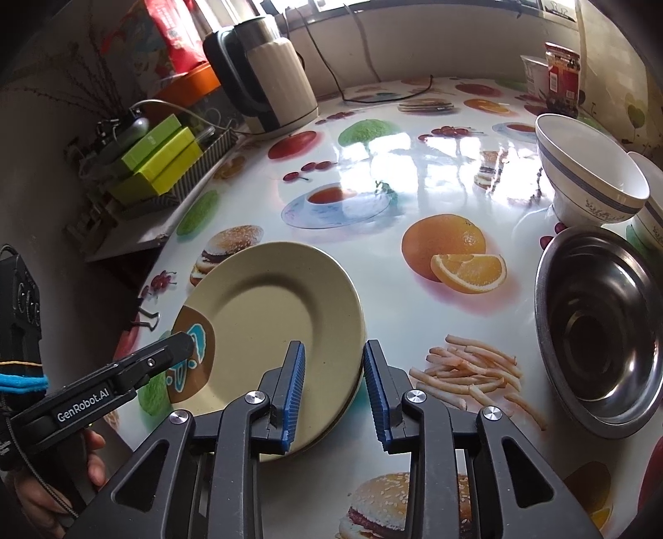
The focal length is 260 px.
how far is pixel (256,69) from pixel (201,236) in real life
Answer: 11.4 inches.
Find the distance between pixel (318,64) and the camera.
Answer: 18.1 inches.
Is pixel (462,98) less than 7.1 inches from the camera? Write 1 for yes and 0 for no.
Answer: 0
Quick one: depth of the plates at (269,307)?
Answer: 6.4 inches.
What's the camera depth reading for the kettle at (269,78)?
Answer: 12.3 inches.
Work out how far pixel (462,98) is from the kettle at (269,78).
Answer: 13.0 inches.
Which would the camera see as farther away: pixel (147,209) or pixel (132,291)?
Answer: Pixel (132,291).
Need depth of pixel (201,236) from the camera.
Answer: 11.6 inches.
